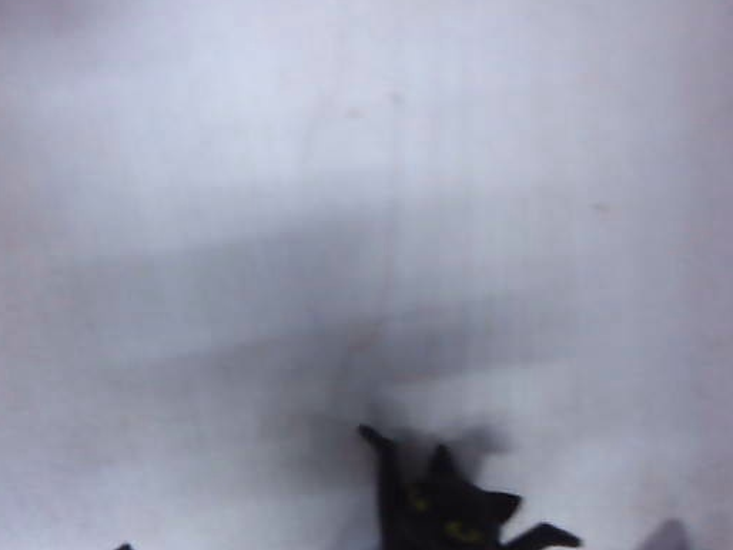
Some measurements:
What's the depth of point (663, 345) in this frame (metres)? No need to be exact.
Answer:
Maybe 0.13 m.
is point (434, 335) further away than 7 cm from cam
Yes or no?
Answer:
Yes.
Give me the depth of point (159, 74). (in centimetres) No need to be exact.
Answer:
I'd say 13 cm.
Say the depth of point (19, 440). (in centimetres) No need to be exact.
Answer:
Depth: 13 cm.
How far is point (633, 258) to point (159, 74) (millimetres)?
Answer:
Straight line: 102 mm.
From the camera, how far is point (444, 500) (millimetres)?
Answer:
Looks like 118 mm.
